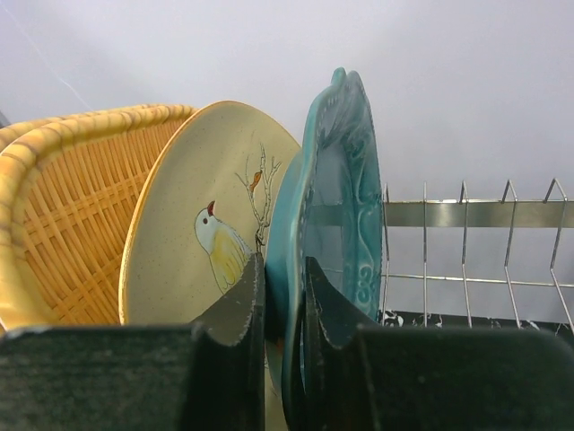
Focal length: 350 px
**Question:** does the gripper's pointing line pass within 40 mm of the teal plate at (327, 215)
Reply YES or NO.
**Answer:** YES

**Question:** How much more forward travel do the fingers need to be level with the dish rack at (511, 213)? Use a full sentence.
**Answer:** The fingertips would come level with the dish rack after a forward move of 97 mm.

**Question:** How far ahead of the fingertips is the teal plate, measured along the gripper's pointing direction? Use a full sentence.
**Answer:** For the fingertips to be even with the teal plate, the arm must advance 39 mm.

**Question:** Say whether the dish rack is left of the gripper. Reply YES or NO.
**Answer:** NO

